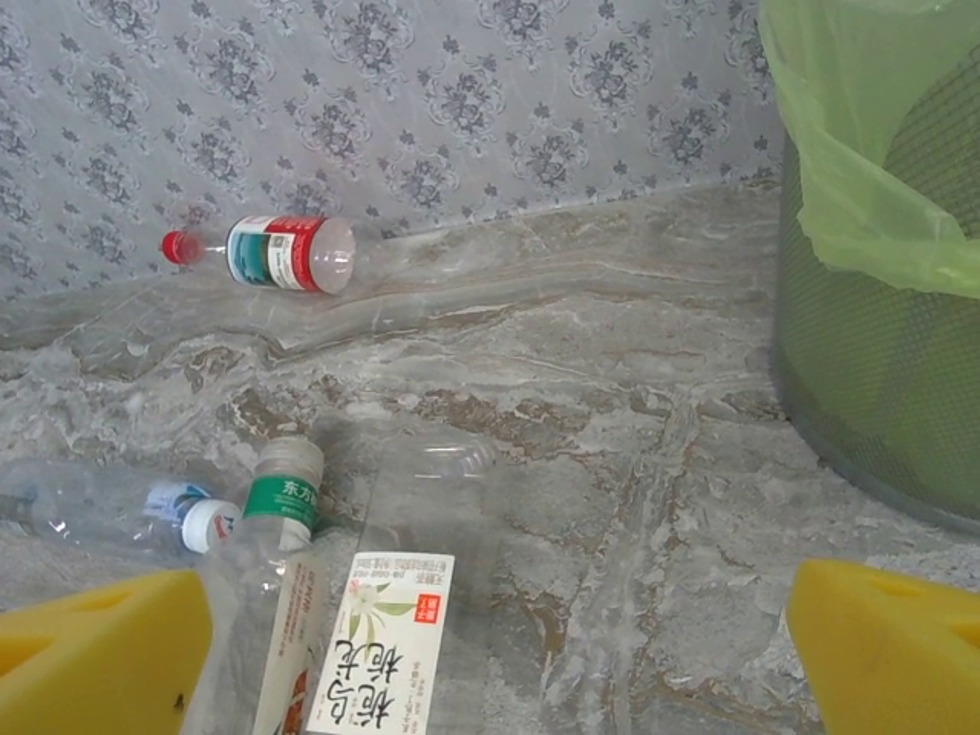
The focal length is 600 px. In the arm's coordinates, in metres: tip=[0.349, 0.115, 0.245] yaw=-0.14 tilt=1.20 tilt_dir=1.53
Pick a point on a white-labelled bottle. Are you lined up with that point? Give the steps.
White-labelled bottle: pixel (383, 643)
Spot straight below the gripper: below the image
Gap right in the image ≈ -0.097 m
Gap up in the image ≈ 0.055 m
Image right, in the arm's axes = (cos(yaw), sin(yaw)) = (cos(-0.14), sin(-0.14)) = (0.990, -0.140)
Image up, in the arm's axes = (-sin(yaw), cos(yaw)) = (0.140, 0.990)
Move = gap right × image right + gap up × image up = -0.097 × (0.990, -0.140) + 0.055 × (0.140, 0.990) = (-0.088, 0.068) m
New position = tip + move = (0.349, 0.115) + (-0.088, 0.068) = (0.261, 0.183) m
Length of the move = √((-0.088)² + 0.068²) = 0.111 m
Lined up (within 0.02 m)? 0.111 ≥ 0.02, so no
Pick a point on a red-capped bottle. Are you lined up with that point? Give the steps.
Red-capped bottle: pixel (284, 253)
Spot straight below the gripper: below the image
Gap right in the image ≈ -0.213 m
Gap up in the image ≈ 0.365 m
Image right, in the arm's axes = (cos(yaw), sin(yaw)) = (cos(-0.14), sin(-0.14)) = (0.990, -0.140)
Image up, in the arm's axes = (-sin(yaw), cos(yaw)) = (0.140, 0.990)
Move = gap right × image right + gap up × image up = -0.213 × (0.990, -0.140) + 0.365 × (0.140, 0.990) = (-0.160, 0.391) m
New position = tip + move = (0.349, 0.115) + (-0.160, 0.391) = (0.189, 0.506) m
Length of the move = √((-0.160)² + 0.391²) = 0.422 m
Lined up (within 0.02 m)? 0.422 ≥ 0.02, so no
